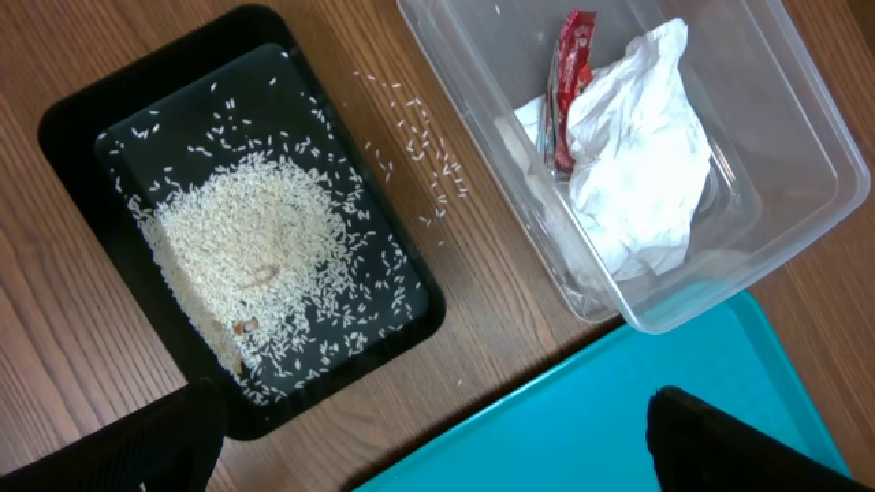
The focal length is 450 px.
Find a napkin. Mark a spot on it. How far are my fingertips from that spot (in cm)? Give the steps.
Where the fingertips would meet: pixel (435, 405), depth ≈ 9.5 cm
Napkin: pixel (643, 151), depth ≈ 32.7 cm
Ahead = object depth - fingertip depth = 32.7 - 9.5 = 23.2 cm
Right of the fingertips ≈ 15.1 cm
Down from the fingertips ≈ -10.6 cm
Straight-line distance = √(ahead² + right² + down²) = √(23.2² + 15.1² + (-10.6)²) = 29.6 cm
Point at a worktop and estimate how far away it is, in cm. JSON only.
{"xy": [477, 274], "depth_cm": 36.4}
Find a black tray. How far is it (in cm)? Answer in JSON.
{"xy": [82, 123], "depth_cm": 32.4}
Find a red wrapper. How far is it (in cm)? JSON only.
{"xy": [568, 82], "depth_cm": 34.1}
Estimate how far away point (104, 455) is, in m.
0.062
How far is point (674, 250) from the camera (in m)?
0.346
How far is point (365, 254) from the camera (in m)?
0.354
